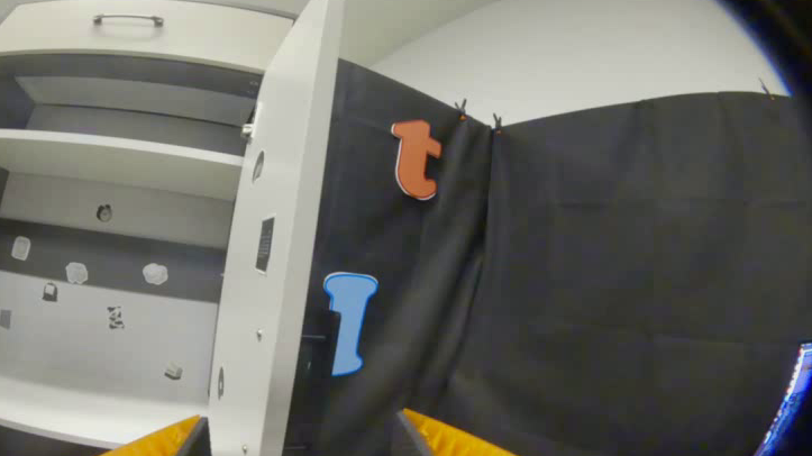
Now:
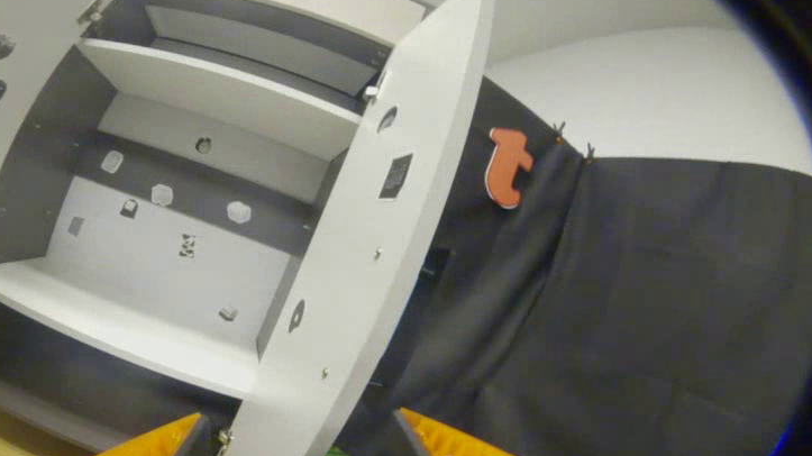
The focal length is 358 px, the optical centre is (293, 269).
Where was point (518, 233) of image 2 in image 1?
[443, 220]
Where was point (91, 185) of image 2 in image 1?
[8, 276]
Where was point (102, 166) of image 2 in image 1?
[13, 255]
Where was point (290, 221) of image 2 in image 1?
[209, 271]
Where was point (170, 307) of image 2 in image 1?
[118, 378]
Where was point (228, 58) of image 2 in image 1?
[107, 114]
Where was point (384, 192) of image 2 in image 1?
[258, 262]
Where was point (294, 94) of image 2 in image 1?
[170, 150]
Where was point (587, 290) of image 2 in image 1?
[528, 261]
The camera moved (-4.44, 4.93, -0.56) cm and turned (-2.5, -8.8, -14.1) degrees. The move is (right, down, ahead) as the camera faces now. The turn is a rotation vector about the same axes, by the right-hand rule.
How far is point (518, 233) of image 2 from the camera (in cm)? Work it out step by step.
Same point in image 1: (443, 220)
Lens distortion: too large to triangulate
Depth ~ 84.4 cm
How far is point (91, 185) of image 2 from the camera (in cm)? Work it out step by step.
Same point in image 1: (8, 276)
Lens distortion: too large to triangulate
Depth ~ 60.0 cm
